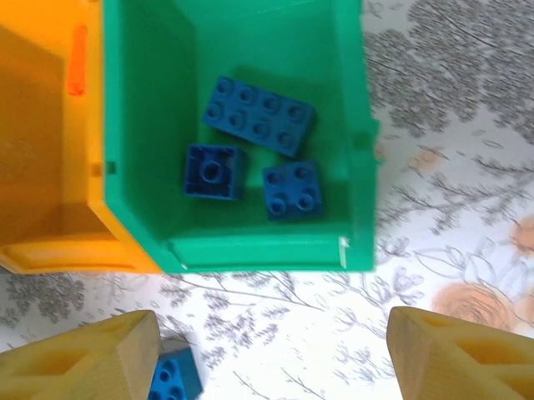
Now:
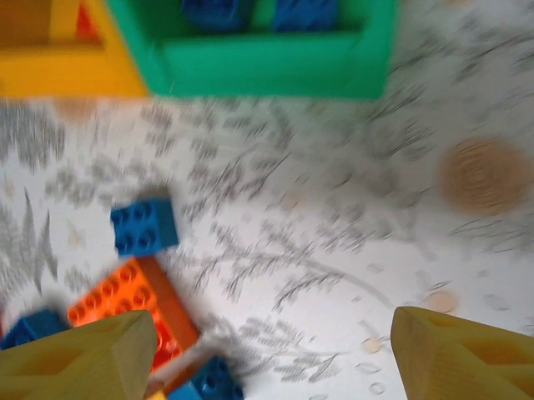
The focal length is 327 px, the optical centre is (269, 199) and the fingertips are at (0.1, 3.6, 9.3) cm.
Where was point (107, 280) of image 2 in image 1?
out of view
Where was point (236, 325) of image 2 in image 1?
out of view
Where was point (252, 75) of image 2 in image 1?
[253, 261]
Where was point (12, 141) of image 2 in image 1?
[34, 298]
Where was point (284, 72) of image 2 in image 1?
[281, 259]
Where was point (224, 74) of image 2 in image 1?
[229, 260]
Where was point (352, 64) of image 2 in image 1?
[342, 250]
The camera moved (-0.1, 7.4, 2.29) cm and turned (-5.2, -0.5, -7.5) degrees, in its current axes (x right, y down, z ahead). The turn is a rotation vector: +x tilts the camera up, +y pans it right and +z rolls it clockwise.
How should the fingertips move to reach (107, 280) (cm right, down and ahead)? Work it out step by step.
Same point in image 1: out of view, so can't triangulate
Estimated depth ~ 19.8 cm
Right of the camera = (x - centre x) * depth / focal length = (107 - 269) * 19.8 / 327 = -9.8 cm
Down from the camera = (y - centre y) * depth / focal length = (280 - 199) * 19.8 / 327 = 4.9 cm
Offset = (right, down, depth) - fingertips = (-9.8, 4.9, 19.8) - (0.1, 3.6, 9.3) = (-9.9, 1.3, 10.5) cm
Between the fingers? no
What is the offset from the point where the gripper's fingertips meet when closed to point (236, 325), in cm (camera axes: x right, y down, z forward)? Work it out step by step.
Same point in image 1: out of view, so can't triangulate
Estimated depth ~ 19.5 cm
Right of the camera = (x - centre x) * depth / focal length = (236 - 269) * 19.5 / 327 = -2.0 cm
Down from the camera = (y - centre y) * depth / focal length = (325 - 199) * 19.5 / 327 = 7.5 cm
Offset = (right, down, depth) - fingertips = (-2.0, 7.5, 19.5) - (0.1, 3.6, 9.3) = (-2.1, 3.9, 10.2) cm
Between the fingers? no
